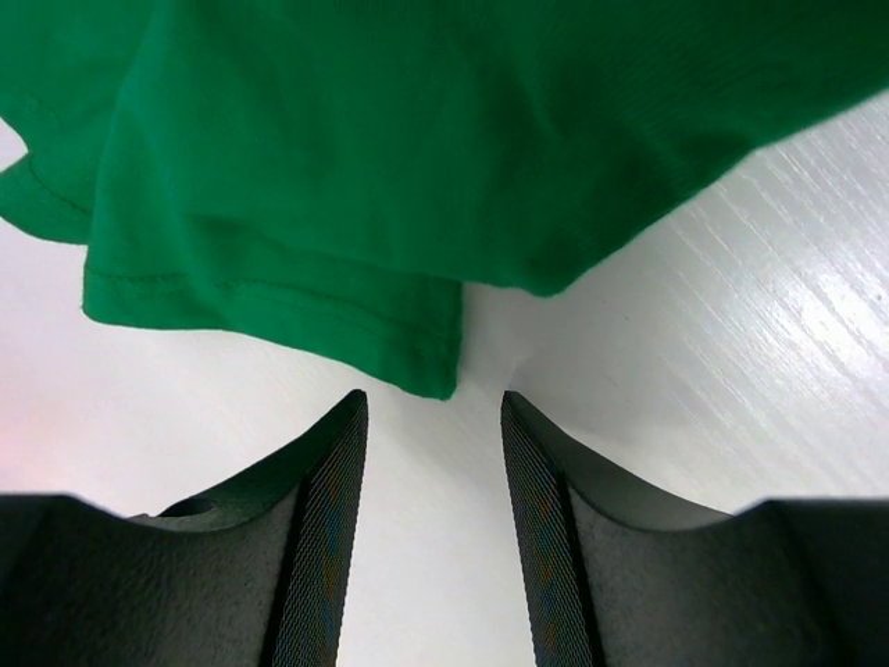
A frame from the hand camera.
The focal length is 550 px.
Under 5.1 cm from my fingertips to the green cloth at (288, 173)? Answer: No.
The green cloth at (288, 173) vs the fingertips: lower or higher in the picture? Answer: Higher.
